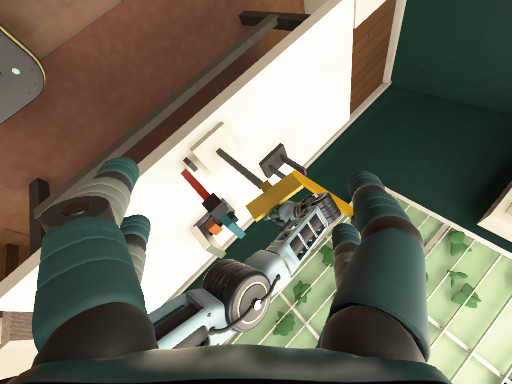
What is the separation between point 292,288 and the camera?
225.7cm

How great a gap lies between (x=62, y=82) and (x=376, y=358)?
1.589 meters

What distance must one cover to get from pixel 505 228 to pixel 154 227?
8.900 ft

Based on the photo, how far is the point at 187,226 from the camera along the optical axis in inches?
43.95

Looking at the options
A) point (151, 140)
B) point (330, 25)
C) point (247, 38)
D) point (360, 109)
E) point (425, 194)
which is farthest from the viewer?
point (360, 109)

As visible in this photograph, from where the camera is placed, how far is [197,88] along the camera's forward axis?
1162 mm

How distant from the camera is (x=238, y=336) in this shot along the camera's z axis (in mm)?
2147

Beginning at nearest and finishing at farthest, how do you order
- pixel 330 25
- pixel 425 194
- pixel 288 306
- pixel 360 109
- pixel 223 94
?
1. pixel 223 94
2. pixel 330 25
3. pixel 288 306
4. pixel 425 194
5. pixel 360 109

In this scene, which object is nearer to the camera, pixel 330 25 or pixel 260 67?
pixel 260 67

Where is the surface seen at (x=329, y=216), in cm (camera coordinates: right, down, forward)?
(17.9, 6.0, 51.4)

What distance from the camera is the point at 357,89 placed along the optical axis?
9.702 feet

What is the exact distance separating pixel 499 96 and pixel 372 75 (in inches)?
55.81

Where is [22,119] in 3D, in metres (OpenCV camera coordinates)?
(-1.191, -0.370, 1.074)

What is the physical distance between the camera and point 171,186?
0.919 metres

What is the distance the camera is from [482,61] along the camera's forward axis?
2.366 metres

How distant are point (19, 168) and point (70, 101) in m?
0.469

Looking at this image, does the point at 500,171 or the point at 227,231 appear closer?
the point at 227,231

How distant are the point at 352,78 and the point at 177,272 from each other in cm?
299.7

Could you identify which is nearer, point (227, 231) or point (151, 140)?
point (227, 231)

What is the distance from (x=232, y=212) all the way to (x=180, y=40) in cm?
112.4

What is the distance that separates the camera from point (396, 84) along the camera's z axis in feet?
10.716

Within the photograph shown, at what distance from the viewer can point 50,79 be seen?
1061mm

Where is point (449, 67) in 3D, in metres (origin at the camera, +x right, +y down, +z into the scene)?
(2.411, -1.551, 2.625)
